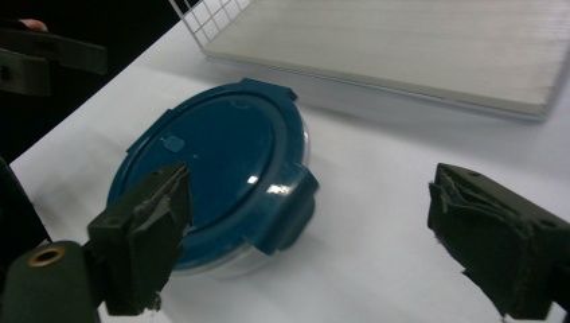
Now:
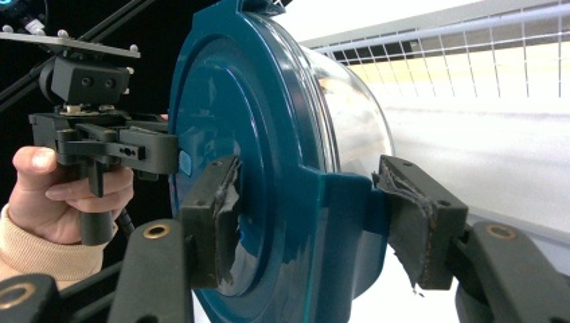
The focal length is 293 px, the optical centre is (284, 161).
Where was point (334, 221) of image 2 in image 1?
moved
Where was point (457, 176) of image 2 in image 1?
[356, 52]
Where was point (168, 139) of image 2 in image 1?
moved
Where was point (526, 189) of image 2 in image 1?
[413, 57]
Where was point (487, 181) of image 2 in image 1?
[381, 54]
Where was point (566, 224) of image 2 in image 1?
[439, 82]
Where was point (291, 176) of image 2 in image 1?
moved
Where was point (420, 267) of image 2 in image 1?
on the gripper
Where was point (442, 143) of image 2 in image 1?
[347, 25]
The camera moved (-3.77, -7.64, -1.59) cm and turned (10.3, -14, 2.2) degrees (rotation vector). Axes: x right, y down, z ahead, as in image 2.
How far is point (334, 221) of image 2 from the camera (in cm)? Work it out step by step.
Same point in image 1: it moved, so can't triangulate
Depth: about 7.0 cm
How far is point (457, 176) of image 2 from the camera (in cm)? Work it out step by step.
Same point in image 1: (356, 52)
Lens distortion: small
Corrected for the turn = (356, 52) rotated by (-10.3, 14, -2.2) degrees = (429, 98)
Disparity in y = 98 - 176 = -78 px
Pixels from centre = 98 - 161 = -63 px
Depth = (focal length * move down - pixels from centre * move ahead) / disparity = (293 * (-7.64) - (-63) * (-1.59)) / (-78) = (-2238.52 - 100.17) / (-78) = -2338.69 / (-78) = 30.0 cm
